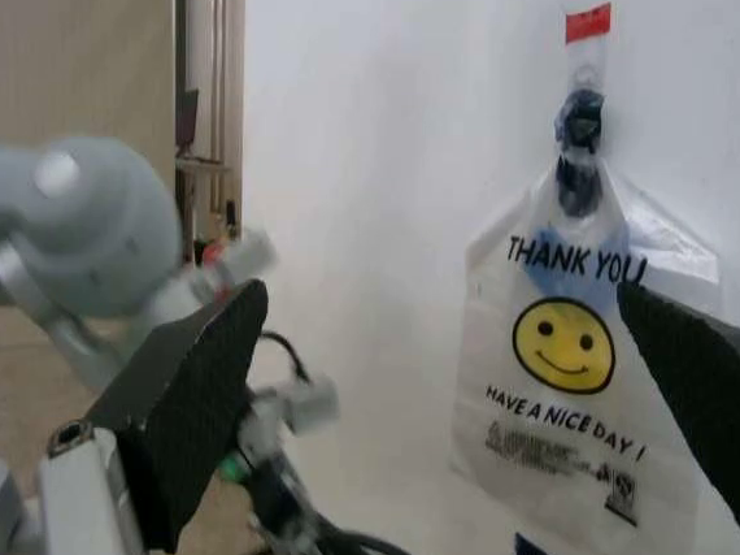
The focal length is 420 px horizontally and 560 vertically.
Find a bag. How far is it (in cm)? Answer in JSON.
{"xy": [566, 434], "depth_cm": 51.0}
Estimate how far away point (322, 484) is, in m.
0.838
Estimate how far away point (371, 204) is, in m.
0.723
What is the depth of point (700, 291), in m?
0.400
